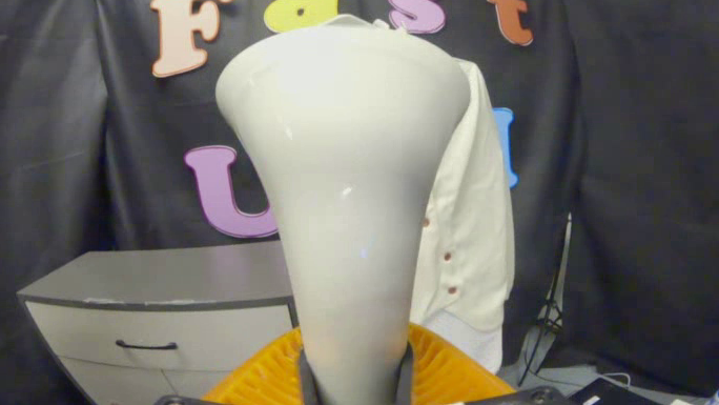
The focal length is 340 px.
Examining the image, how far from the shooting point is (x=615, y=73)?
3.022ft

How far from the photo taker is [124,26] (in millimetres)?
707

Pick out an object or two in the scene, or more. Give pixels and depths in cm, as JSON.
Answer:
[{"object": "cream buttoned shirt", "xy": [472, 228], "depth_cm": 61.8}, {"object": "grey cabinet", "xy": [157, 312], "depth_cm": 42.6}, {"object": "white garment steamer", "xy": [351, 207], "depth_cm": 9.8}, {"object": "black stand", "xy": [551, 312], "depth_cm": 134.1}]

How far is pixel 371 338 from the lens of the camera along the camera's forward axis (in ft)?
0.33

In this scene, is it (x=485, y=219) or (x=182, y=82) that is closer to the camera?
(x=485, y=219)

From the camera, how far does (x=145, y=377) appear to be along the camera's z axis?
1.443 feet

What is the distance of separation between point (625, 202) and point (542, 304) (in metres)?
0.58

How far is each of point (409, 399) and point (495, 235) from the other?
1.977ft

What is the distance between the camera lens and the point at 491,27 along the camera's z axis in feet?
3.28

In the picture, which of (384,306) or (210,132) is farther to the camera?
(210,132)

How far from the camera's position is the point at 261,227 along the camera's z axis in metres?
0.93

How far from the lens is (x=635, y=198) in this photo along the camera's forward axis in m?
0.93

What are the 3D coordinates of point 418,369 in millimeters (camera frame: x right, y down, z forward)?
(19, 63, 99)

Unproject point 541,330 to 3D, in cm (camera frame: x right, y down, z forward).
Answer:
(85.0, 70.7, 135.4)

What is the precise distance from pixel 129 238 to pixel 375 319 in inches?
37.40

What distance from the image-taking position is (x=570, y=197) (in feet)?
3.77

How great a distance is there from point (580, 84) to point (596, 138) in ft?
0.83

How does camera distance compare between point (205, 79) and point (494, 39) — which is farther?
point (494, 39)
